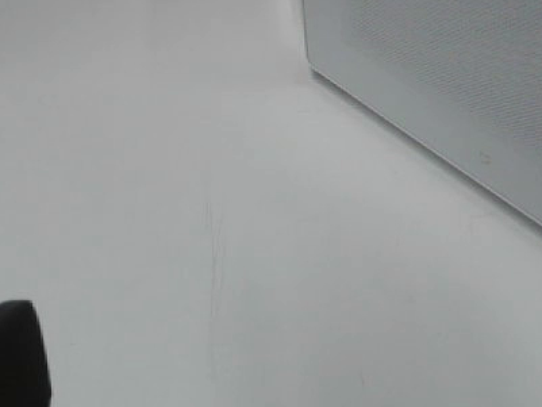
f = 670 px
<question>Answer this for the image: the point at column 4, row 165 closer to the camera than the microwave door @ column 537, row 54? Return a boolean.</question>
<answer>False</answer>
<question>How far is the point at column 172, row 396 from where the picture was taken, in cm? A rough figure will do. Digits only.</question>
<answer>39</answer>
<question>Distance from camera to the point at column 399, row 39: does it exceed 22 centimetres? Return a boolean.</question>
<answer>True</answer>
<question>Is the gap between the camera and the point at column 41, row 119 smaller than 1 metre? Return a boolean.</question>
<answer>True</answer>
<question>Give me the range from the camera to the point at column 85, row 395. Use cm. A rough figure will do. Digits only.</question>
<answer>40</answer>
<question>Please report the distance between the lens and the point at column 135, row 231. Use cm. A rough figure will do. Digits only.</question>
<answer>47</answer>
